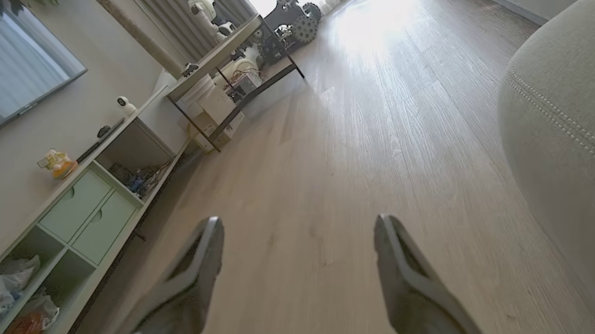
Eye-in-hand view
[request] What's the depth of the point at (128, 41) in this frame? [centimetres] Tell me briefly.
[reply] Roughly 305 cm.
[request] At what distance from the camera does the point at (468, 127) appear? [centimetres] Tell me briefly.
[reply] Maybe 93 cm.
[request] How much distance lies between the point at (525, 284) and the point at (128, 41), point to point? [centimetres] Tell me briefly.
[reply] Somewhere around 323 cm.
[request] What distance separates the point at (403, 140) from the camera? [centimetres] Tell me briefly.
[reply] Around 107 cm.
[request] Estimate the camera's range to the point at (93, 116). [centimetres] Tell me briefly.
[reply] It's about 239 cm away.
